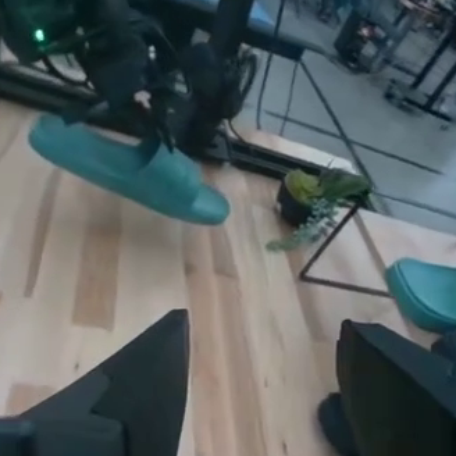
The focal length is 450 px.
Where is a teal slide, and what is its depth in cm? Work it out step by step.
Position in the image: (142, 171)
Edges: (36, 122), (228, 206)
Size in pixels = √((228 − 36)² + (206 − 122)²) = 210 px
Physical size ≈ 24.9 cm
Distance = focal length × physical size / size in pixels = 450 × 24.9 / 210 = 53.4 cm
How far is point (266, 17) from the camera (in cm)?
116.0
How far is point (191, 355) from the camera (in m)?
0.516
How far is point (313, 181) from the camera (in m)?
0.761
